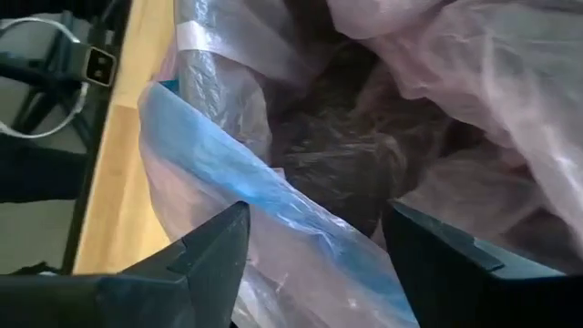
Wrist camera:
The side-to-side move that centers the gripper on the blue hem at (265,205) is 2.0 centimeters to the left.
